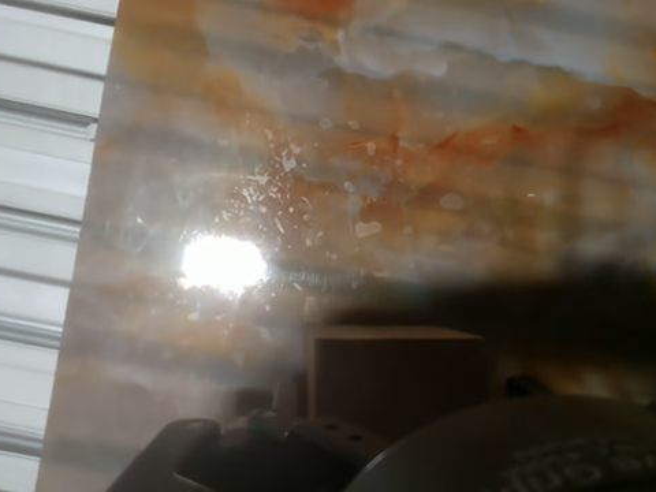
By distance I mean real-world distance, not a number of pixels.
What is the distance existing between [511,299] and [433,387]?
3.89 inches

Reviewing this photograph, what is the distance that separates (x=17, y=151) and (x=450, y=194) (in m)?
0.190

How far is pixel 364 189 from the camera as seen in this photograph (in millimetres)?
274

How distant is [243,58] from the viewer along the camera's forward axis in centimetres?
27.3

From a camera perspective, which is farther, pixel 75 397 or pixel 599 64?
pixel 599 64

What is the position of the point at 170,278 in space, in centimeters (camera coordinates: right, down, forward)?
(-6.8, 1.4, 26.4)

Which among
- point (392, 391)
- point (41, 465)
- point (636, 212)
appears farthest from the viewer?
point (636, 212)

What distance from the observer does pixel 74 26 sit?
267 millimetres

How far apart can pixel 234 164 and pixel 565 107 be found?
151mm

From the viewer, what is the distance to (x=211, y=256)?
26.6 centimetres

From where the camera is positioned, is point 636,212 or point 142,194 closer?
point 142,194

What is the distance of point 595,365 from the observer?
0.279 metres

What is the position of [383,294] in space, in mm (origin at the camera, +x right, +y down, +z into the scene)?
(24, 21, 272)

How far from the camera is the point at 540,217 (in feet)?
0.922

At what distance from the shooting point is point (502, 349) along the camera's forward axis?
27.5 centimetres

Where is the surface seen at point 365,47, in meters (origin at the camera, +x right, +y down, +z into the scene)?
(0.017, -0.089, 0.279)

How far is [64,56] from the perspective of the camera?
10.47 inches

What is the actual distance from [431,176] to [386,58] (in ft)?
0.187

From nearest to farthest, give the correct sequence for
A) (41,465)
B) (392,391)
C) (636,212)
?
(392,391) < (41,465) < (636,212)

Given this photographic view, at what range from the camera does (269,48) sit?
274 mm

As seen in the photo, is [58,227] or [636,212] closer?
[58,227]

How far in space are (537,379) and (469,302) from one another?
0.044 m

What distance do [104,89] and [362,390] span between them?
0.570ft
